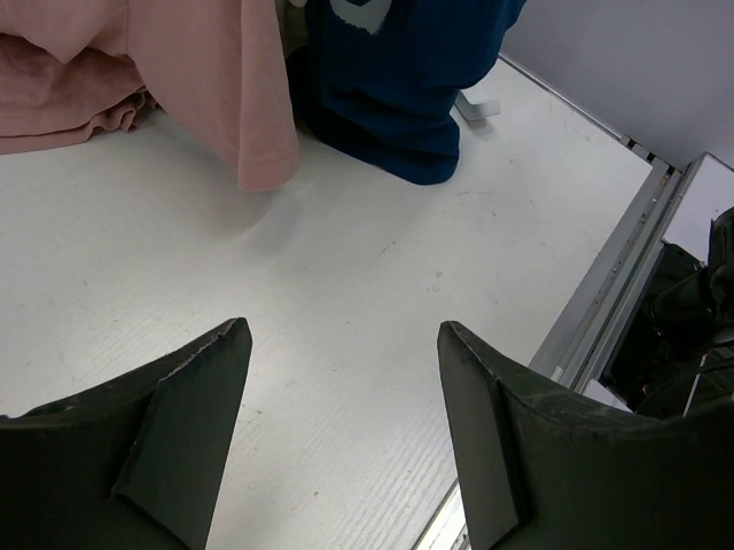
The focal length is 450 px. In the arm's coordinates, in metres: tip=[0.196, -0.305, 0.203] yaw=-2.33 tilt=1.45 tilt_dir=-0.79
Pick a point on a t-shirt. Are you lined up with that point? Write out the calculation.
T-shirt: at (396, 80)
Where the gripper would land if it went straight down: (285, 444)
Offset right in the image ≈ 0.054 m
Offset up in the image ≈ 0.271 m
Image right, in the arm's axes = (cos(yaw), sin(yaw)) = (cos(-2.33), sin(-2.33)) = (-0.688, -0.725)
Image up, in the arm's axes = (-sin(yaw), cos(yaw)) = (0.725, -0.688)
Move = offset right × image right + offset up × image up = 0.054 × (-0.688, -0.725) + 0.271 × (0.725, -0.688) = (0.159, -0.226) m
Target = tip + move = (0.196, -0.305) + (0.159, -0.226) = (0.355, -0.531) m
Length of the move = √(0.159² + (-0.226)²) = 0.276 m
Lined up (within 0.02 m)? 0.276 ≥ 0.02, so no
